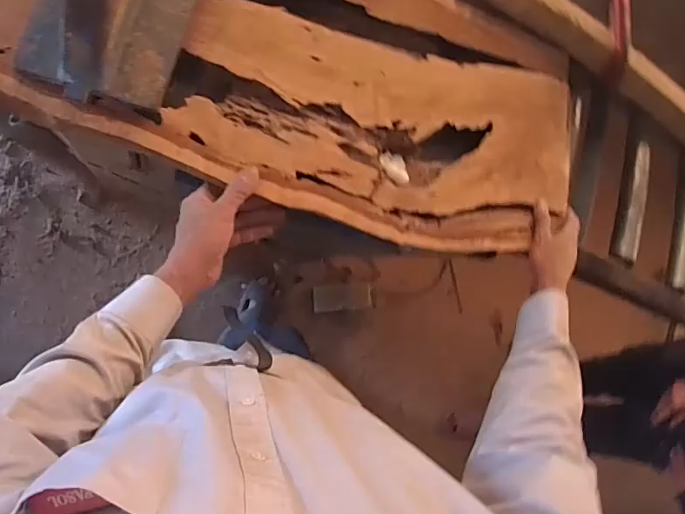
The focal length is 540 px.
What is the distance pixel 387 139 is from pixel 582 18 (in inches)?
16.06

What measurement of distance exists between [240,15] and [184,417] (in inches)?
18.76

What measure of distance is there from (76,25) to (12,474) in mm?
417

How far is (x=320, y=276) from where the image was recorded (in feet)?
5.247

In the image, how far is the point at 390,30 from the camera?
67.4 cm

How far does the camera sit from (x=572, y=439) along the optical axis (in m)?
0.494

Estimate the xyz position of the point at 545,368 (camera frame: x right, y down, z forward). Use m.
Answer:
(0.229, 0.121, 0.551)

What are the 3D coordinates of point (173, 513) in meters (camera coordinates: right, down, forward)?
(-0.083, 0.140, 0.254)

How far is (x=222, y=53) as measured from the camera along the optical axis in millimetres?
589

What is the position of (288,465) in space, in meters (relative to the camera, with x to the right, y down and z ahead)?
(-0.031, 0.142, 0.346)

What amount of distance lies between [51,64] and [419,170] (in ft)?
1.550

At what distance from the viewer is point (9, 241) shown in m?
1.312

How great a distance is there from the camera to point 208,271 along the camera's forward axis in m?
0.555

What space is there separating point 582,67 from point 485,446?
2.131ft

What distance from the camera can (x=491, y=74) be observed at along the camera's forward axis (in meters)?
0.733

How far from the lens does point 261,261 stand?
5.070ft

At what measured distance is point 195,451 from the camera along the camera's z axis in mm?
324
